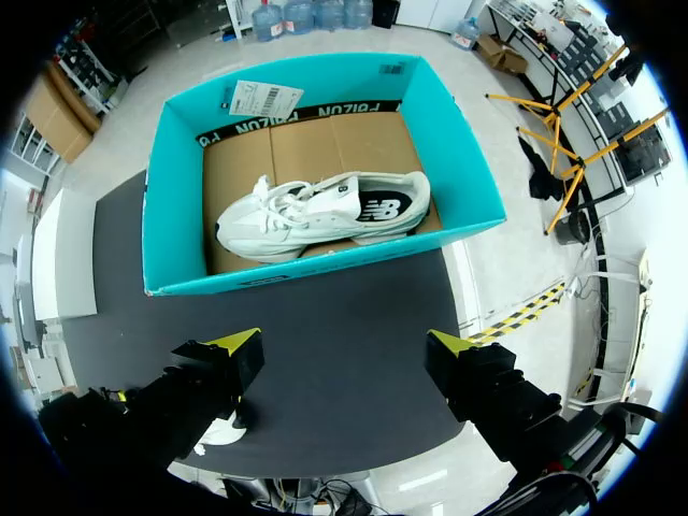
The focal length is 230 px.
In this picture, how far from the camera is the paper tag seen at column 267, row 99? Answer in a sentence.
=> The estimated depth of the paper tag seen at column 267, row 99 from the camera is 28.8 centimetres.
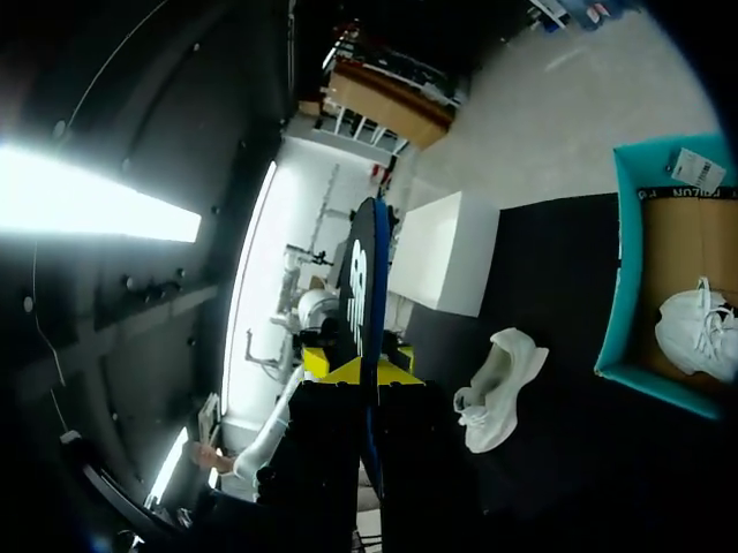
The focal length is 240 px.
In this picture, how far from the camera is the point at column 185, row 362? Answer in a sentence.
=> The estimated depth of the point at column 185, row 362 from the camera is 392.8 centimetres.
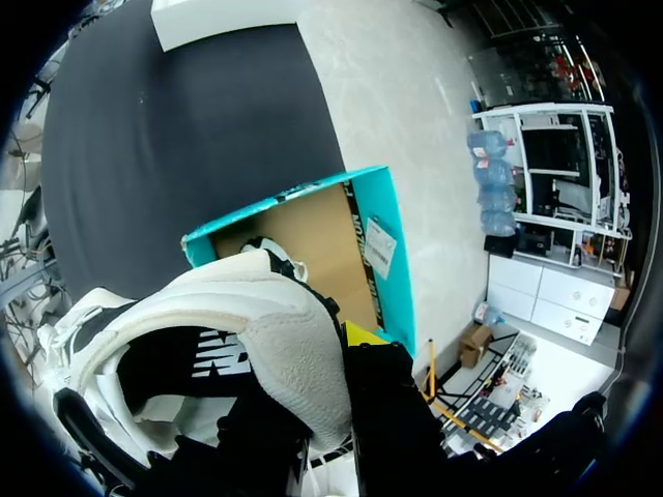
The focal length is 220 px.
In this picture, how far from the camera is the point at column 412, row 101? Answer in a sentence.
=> The estimated depth of the point at column 412, row 101 from the camera is 140.5 centimetres.
